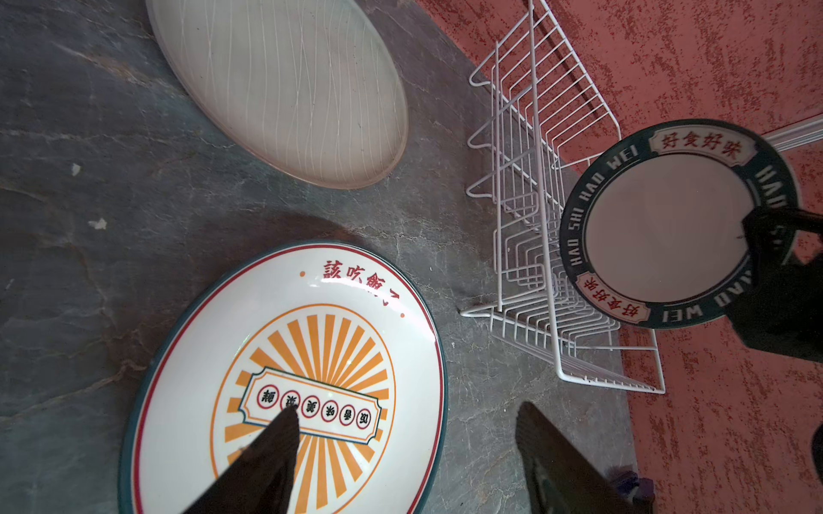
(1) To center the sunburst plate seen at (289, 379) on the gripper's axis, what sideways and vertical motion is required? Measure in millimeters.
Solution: You'd move 77 millimeters to the left and 64 millimeters down.
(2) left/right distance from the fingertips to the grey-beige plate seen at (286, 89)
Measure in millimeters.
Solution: My estimate is 98 millimeters to the left.
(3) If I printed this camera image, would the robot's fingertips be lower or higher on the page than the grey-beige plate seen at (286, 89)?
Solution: The robot's fingertips are lower in the camera image.
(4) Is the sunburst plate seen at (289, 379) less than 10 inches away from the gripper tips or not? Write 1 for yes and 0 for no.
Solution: 1
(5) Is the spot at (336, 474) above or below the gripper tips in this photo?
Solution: In the photo, the spot at (336, 474) is below the gripper tips.
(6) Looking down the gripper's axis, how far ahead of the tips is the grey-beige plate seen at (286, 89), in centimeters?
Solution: 20.1 centimeters from the fingertips.
